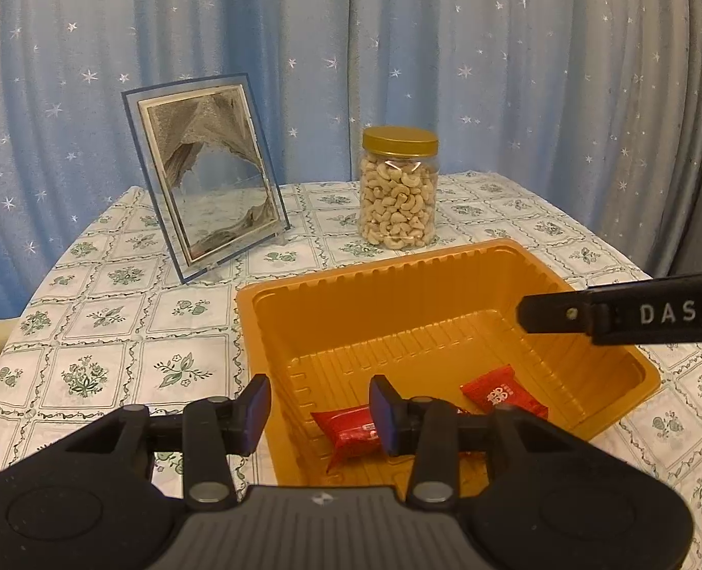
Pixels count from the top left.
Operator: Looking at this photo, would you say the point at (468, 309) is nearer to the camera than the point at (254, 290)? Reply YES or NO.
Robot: NO
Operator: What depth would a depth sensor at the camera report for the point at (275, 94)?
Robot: The distance between the lens and the point at (275, 94) is 61.3 cm.
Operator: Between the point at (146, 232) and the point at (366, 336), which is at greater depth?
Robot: Given the point at (146, 232) and the point at (366, 336), the farther one from the lens is the point at (146, 232).
